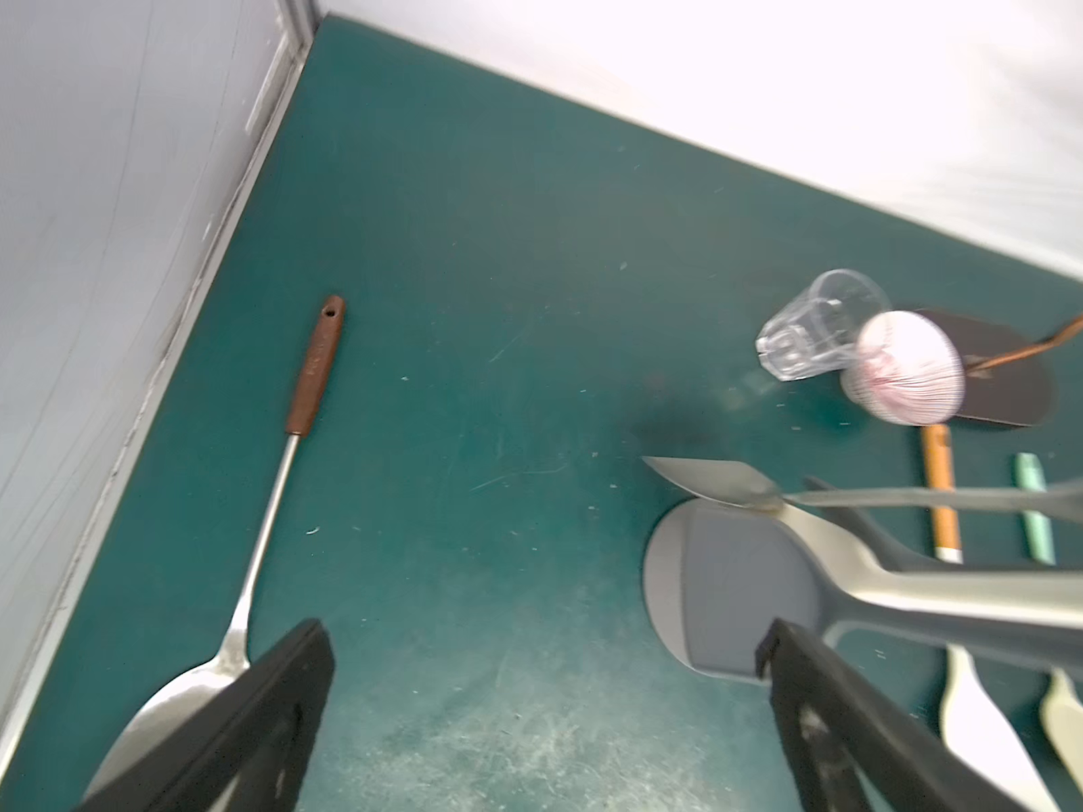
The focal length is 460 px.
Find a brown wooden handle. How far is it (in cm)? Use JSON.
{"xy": [319, 359], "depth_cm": 37.4}
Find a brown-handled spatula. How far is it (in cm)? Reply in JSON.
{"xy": [197, 686], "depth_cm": 31.0}
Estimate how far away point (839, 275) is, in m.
0.420
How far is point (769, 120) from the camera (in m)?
0.520
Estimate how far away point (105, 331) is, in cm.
33.4
